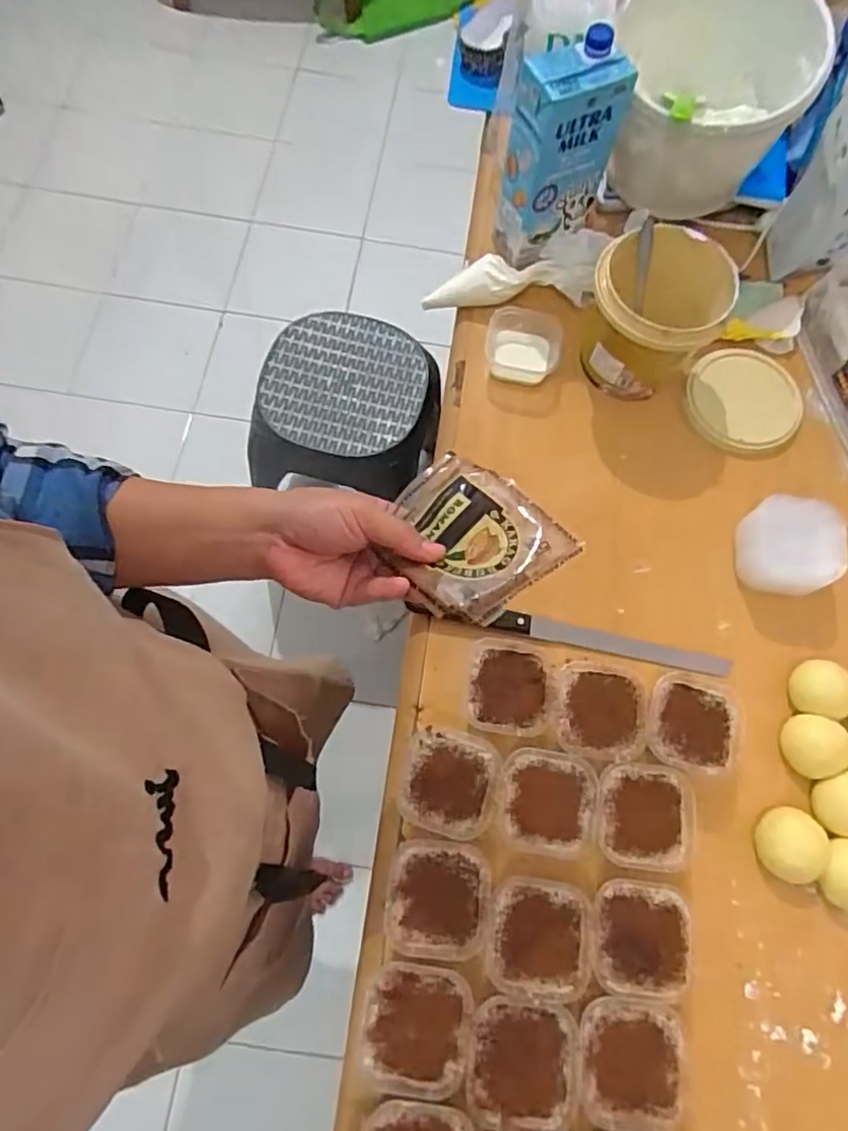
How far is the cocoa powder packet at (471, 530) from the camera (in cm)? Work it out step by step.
Edge pixels: (406, 487), (516, 596)
True size across the line of sight ~ 9.3 cm
Apparent size = sqrt((516 - 406)**2 + (596 - 487)**2) = 155 px
Focal length ~ 630 px
Depth = focal length * true size / apparent size = 630 * 9.3 / 155 = 37.8 cm
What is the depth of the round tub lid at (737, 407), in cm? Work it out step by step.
Edge pixels: (685, 401), (803, 401)
True size across the line of sight ~ 12.9 cm
Apparent size = 803 - 685 = 118 px
Depth = focal length * true size / apparent size = 630 * 12.9 / 118 = 68.9 cm
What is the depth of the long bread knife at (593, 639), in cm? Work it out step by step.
Edge pixels: (496, 618), (729, 672)
True size across the line of sight ~ 22.7 cm
Apparent size = sqrt((729 - 496)**2 + (672 - 618)**2) = 239 px
Depth = focal length * true size / apparent size = 630 * 22.7 / 239 = 59.8 cm
